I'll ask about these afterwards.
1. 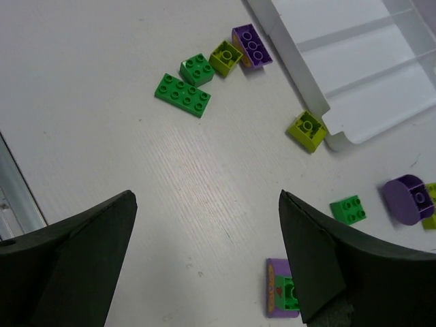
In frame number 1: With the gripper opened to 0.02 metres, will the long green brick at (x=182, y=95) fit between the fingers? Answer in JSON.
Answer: {"value": false}
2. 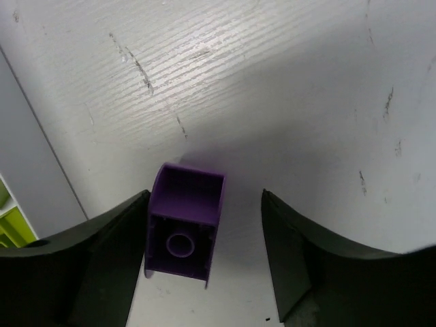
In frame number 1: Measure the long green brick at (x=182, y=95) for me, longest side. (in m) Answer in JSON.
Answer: {"value_m": 0.064}
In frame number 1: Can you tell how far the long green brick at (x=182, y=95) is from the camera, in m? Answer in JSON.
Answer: {"value_m": 0.331}
